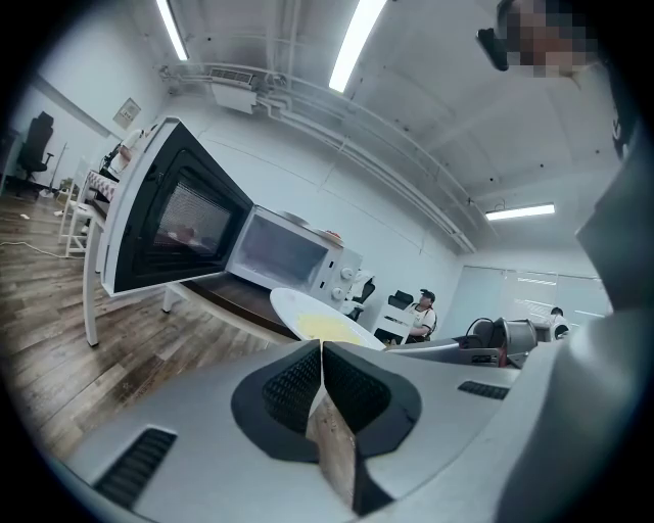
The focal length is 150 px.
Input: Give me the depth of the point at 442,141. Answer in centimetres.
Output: Approx. 194.6 cm.
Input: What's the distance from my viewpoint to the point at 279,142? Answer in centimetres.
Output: Approx. 225.4 cm.
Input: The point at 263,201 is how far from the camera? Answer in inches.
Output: Approx. 89.7 in.
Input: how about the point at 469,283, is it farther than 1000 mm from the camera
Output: Yep.
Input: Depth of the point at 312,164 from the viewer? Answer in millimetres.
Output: Approx. 2421 mm.
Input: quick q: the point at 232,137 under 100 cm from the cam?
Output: Nope.
